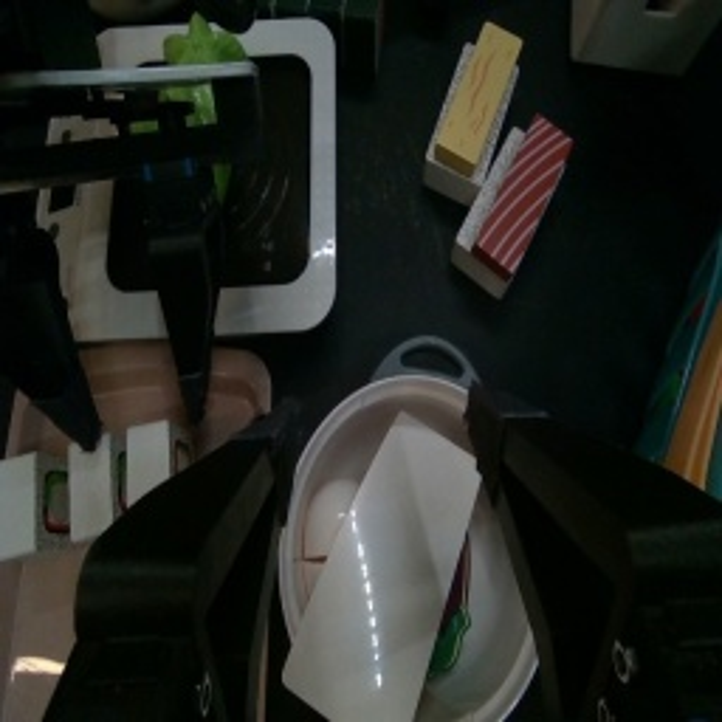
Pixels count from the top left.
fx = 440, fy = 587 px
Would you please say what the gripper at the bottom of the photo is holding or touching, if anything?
Its jaws are spread on either side of the white pot, but it isn't clear whether they are gripping anything.

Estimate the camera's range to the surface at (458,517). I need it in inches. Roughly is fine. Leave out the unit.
8

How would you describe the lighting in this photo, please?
Dim, with a few bright reflections

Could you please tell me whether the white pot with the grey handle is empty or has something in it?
It has something in it, including a flat, glossy white piece.

